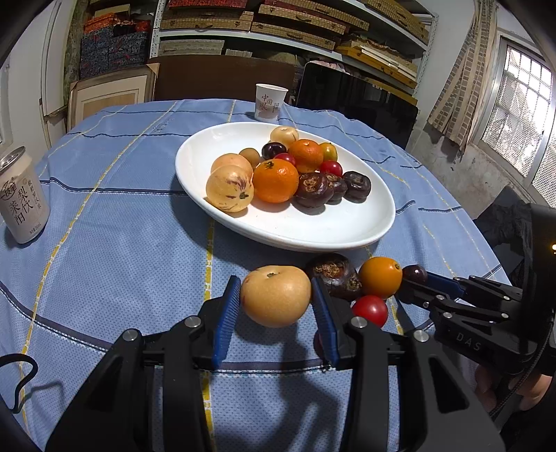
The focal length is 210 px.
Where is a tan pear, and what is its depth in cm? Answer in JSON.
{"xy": [276, 296], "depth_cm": 10.3}
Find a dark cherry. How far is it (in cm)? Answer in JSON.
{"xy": [415, 274], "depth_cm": 16.1}
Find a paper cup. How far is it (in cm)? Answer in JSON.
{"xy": [269, 103], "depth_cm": 40.3}
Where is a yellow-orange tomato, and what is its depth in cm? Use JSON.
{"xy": [381, 276], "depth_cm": 14.7}
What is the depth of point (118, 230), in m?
0.158
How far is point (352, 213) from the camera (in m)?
0.235
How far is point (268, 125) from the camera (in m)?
0.314
